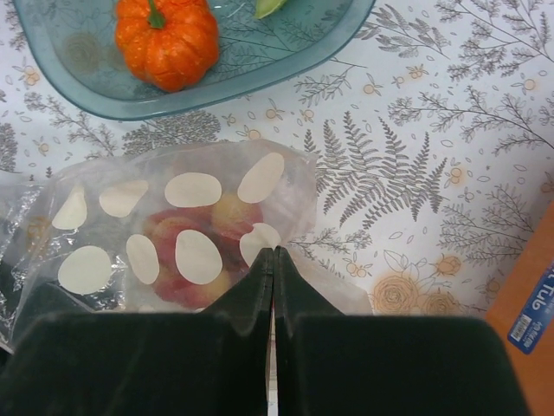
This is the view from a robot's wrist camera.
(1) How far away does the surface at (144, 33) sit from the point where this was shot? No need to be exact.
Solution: About 25 centimetres from the camera.
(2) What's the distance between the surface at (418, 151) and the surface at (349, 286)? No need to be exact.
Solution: Close to 14 centimetres.
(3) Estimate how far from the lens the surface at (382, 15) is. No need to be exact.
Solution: Its depth is about 29 centimetres.
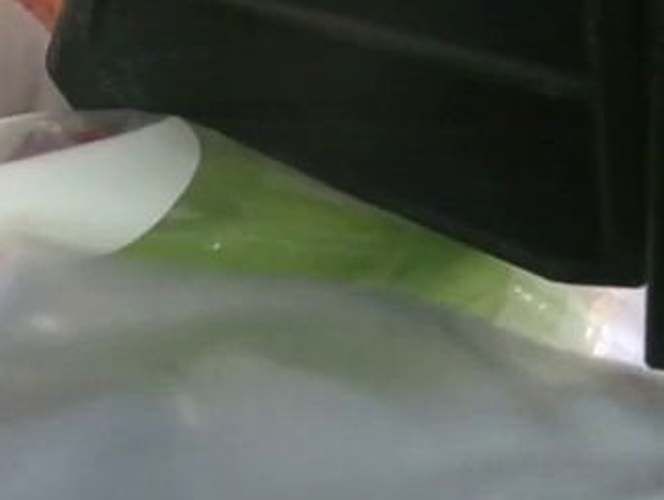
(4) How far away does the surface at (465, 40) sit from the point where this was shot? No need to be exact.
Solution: About 7 centimetres from the camera.
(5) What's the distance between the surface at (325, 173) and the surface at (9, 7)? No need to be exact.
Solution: Close to 5 centimetres.
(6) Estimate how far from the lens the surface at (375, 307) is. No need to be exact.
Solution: Its depth is about 10 centimetres.
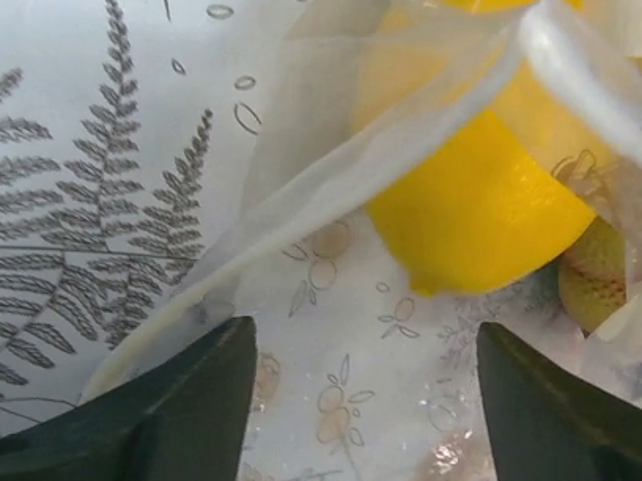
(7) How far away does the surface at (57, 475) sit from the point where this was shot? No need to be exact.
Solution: About 6 centimetres from the camera.
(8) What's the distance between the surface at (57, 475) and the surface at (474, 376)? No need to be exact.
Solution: Close to 19 centimetres.
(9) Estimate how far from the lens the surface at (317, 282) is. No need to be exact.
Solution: Its depth is about 17 centimetres.
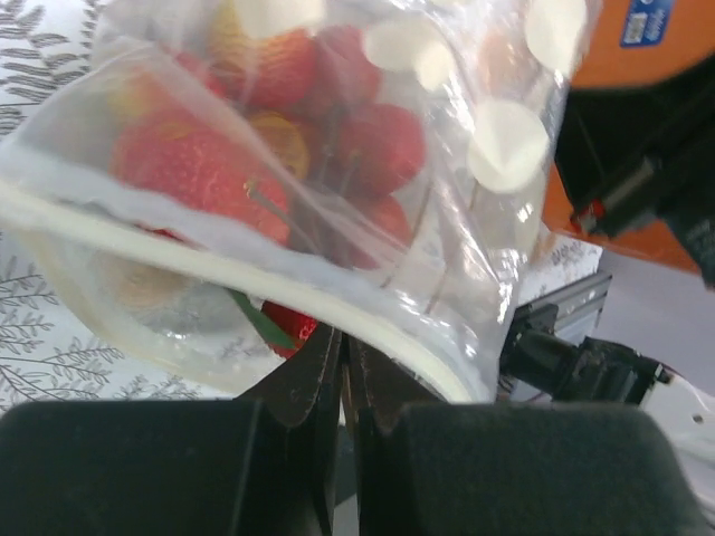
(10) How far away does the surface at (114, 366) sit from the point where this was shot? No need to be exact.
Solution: About 21 centimetres from the camera.
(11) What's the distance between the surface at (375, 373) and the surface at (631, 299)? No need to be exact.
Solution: Close to 73 centimetres.
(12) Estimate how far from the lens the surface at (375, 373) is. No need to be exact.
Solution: Its depth is about 9 centimetres.
